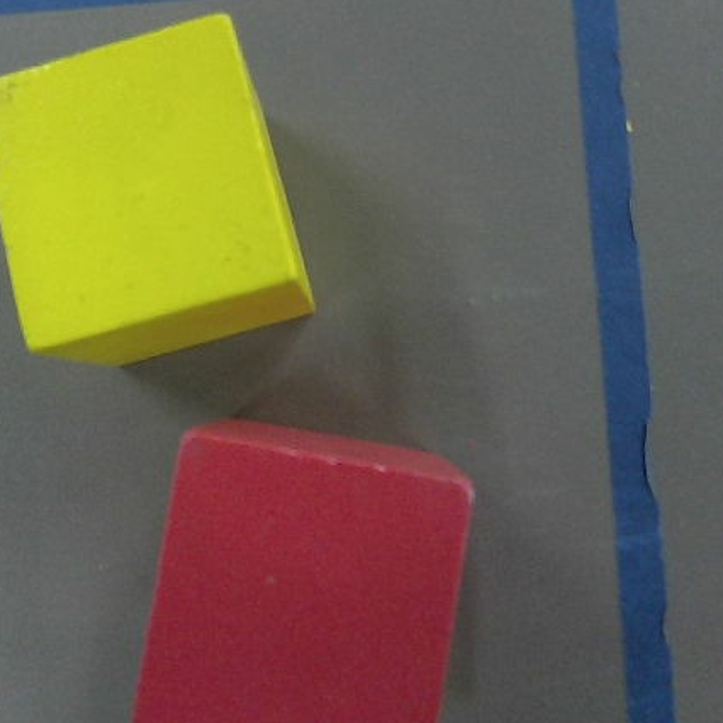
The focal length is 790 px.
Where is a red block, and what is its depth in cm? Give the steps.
Pixel: (311, 569)
Opposite edges: (160, 566), (453, 614)
Apparent size = √((453 - 160)² + (614 - 566)²) = 297 px
Actual size ≈ 5.0 cm
Distance from the camera = focal length × actual size / apparent size = 790 × 5.0 / 297 = 13.3 cm
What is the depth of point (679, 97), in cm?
18.2
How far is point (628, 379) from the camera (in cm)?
17.8
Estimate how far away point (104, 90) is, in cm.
14.2
